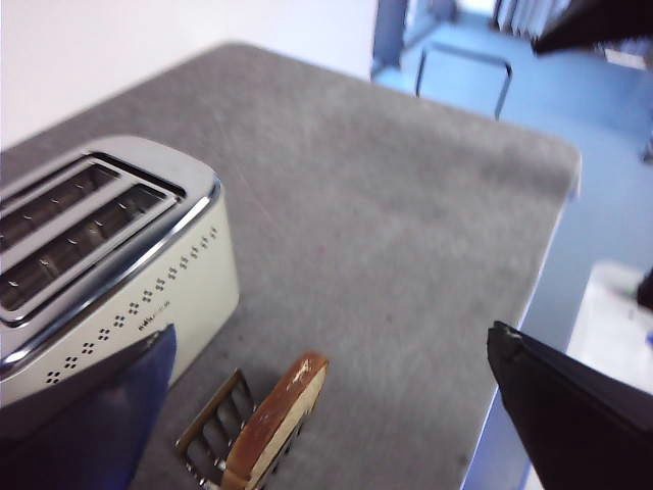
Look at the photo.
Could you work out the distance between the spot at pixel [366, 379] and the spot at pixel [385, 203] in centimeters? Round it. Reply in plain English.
From the spot at pixel [366, 379] to the spot at pixel [385, 203] it is 28 centimeters.
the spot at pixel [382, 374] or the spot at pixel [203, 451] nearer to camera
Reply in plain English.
Of the spot at pixel [382, 374] and the spot at pixel [203, 451], the lower depth value goes to the spot at pixel [203, 451].
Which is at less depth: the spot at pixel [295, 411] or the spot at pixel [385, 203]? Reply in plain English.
Measured from the camera, the closer of the spot at pixel [295, 411] and the spot at pixel [385, 203] is the spot at pixel [295, 411].
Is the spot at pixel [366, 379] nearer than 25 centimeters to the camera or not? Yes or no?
No.
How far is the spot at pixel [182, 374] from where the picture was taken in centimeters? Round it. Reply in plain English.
The camera depth at the spot at pixel [182, 374] is 45 centimeters.
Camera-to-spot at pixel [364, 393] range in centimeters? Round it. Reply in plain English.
The distance between the lens and the spot at pixel [364, 393] is 46 centimeters.
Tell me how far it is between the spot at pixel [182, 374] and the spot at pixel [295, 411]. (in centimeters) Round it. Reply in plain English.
distance from the spot at pixel [182, 374] to the spot at pixel [295, 411] is roughly 18 centimeters
